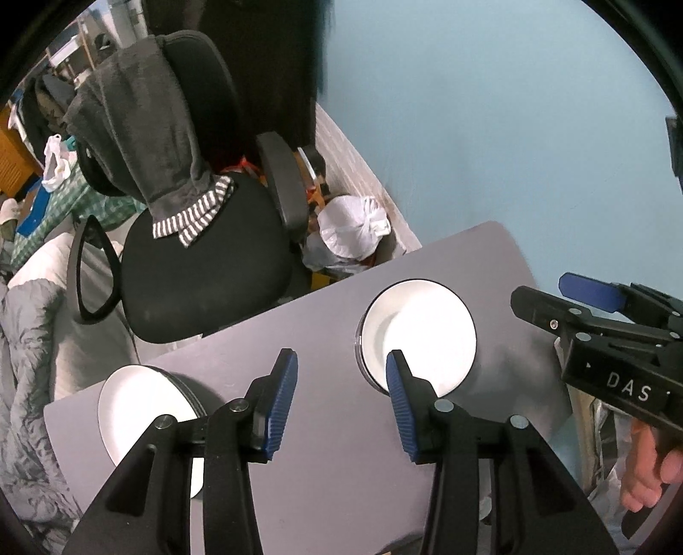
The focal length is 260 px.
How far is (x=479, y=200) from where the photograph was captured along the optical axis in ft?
1.288

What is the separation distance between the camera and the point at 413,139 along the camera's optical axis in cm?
47.4

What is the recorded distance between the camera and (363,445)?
263 mm

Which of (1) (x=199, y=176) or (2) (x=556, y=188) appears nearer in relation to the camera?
(2) (x=556, y=188)

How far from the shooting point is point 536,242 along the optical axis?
310mm

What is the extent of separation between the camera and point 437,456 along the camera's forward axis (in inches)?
2.43

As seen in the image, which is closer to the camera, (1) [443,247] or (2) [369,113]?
(1) [443,247]

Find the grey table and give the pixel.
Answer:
(325, 311)

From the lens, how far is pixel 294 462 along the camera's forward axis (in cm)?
25.0

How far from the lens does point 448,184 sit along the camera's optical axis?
17.63 inches

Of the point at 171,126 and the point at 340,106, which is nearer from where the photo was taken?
the point at 171,126

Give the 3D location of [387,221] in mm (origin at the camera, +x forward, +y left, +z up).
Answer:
(688, -127, 178)

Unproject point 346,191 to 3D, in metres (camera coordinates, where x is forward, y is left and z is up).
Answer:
(0.929, -0.024, 0.357)

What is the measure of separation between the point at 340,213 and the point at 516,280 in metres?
0.501

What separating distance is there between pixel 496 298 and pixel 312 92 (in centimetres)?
87.4

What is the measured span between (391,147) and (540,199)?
0.390 m

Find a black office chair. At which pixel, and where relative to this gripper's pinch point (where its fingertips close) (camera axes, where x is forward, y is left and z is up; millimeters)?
(205, 264), offset (401, 301, 86)

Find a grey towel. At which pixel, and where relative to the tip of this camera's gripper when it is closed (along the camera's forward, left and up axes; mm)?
[141,128], offset (240, 437, 385)

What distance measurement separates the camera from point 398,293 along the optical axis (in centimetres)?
23.8

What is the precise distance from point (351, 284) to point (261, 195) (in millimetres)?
401

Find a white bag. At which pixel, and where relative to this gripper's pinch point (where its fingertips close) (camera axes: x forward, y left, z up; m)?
(354,226), offset (0.571, -0.040, 0.201)

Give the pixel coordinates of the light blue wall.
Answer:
(491, 128)
